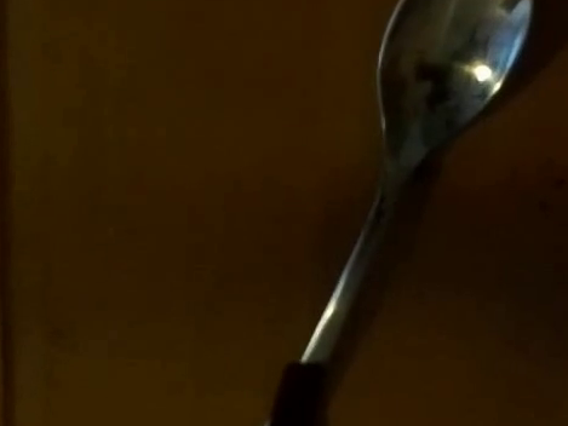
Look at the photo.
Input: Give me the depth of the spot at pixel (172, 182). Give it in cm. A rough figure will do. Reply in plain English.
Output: Depth: 23 cm.
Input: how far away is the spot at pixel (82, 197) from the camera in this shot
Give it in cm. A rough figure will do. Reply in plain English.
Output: It's 23 cm away.
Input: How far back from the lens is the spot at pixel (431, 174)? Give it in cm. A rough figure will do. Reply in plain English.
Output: Close to 24 cm.
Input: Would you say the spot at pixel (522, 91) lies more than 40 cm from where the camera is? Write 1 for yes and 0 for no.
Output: 0
